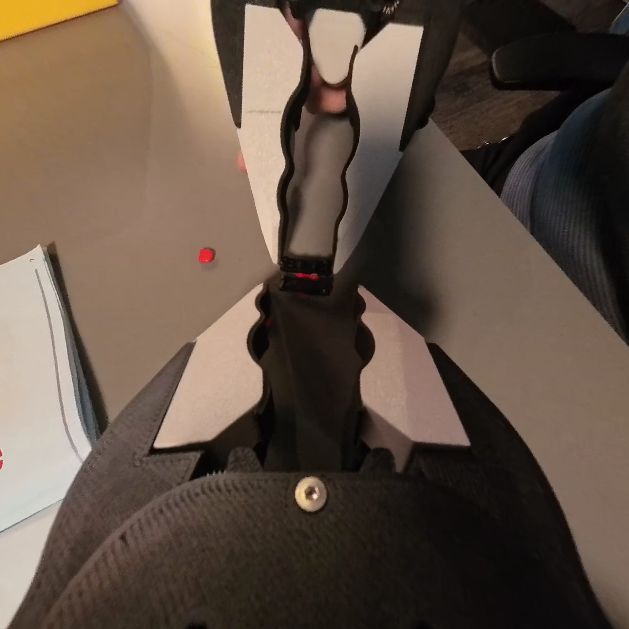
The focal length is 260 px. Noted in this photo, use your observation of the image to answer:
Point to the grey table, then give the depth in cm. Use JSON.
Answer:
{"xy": [102, 170], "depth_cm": 17.6}

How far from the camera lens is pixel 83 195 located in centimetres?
17.0

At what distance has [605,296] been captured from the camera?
0.201 m

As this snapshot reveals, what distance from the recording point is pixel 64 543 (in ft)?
0.153

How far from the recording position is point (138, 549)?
43 millimetres

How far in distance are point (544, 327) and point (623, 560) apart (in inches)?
4.32

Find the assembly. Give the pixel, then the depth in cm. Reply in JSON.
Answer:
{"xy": [306, 286], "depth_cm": 14.7}

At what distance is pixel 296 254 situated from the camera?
0.531 feet

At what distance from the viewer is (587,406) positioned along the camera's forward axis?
0.140 metres

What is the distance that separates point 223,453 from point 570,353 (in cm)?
18.5

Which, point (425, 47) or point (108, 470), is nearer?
point (108, 470)

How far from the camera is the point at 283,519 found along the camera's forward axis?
47 mm

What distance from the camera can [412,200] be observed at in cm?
17.4

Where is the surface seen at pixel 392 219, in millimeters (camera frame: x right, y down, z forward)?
(51, -62, 170)

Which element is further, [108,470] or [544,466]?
[544,466]

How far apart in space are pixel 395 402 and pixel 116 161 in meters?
0.227

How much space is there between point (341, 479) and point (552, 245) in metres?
0.288

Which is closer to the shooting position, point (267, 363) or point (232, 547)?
point (232, 547)

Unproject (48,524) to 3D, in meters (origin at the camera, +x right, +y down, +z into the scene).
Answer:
(-0.114, 0.090, 0.113)
